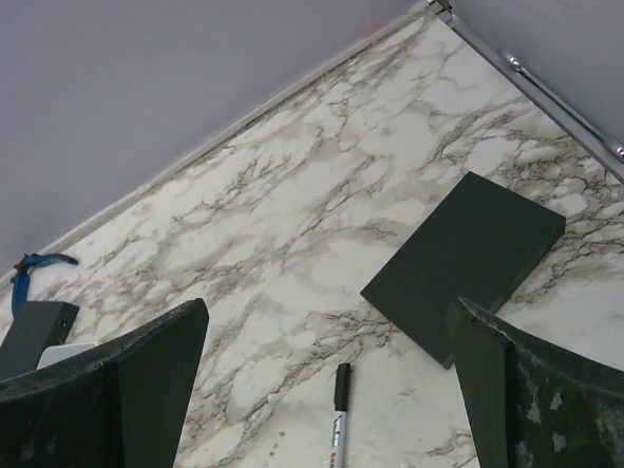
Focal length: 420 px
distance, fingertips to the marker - 244 mm
